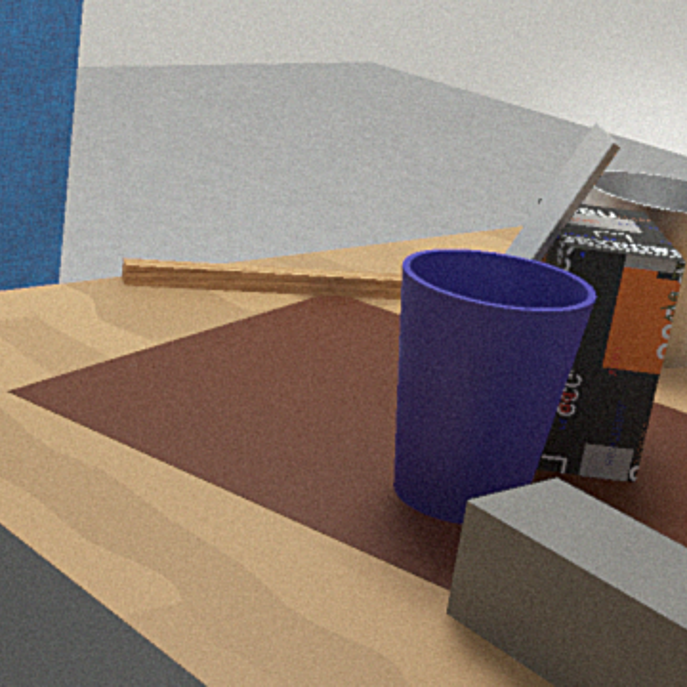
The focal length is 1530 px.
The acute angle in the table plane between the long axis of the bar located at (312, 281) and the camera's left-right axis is 15°.
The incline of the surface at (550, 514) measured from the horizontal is 0°.
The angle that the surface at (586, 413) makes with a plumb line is 0°.
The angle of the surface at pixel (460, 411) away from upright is 7°.
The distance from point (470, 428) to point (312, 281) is 12.0 in.
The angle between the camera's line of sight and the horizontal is 19°.
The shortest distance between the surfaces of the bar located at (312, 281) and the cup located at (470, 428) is 9.4 in.
